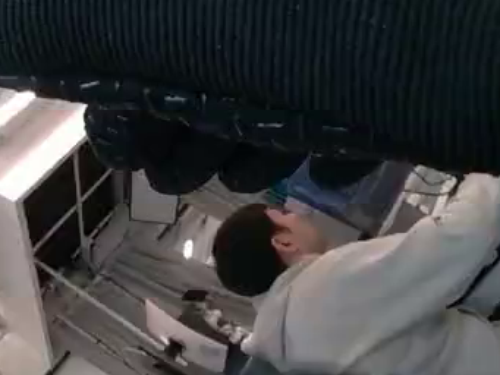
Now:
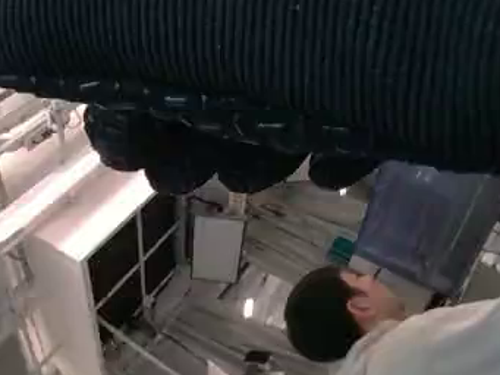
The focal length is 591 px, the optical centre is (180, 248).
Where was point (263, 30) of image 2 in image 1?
on the gripper
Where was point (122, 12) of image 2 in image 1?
on the gripper
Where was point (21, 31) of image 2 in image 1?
on the gripper
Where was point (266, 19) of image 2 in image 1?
on the gripper
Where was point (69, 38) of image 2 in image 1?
on the gripper
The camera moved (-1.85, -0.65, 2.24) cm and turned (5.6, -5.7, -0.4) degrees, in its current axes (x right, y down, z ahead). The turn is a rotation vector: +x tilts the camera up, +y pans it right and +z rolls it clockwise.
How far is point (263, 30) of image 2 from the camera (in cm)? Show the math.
Match in image 1: it moves with the camera, so can't triangulate
Depth by eye ≈ 6.1 cm
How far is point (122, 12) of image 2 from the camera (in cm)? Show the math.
Match in image 1: it moves with the camera, so can't triangulate
Depth by eye ≈ 6.7 cm
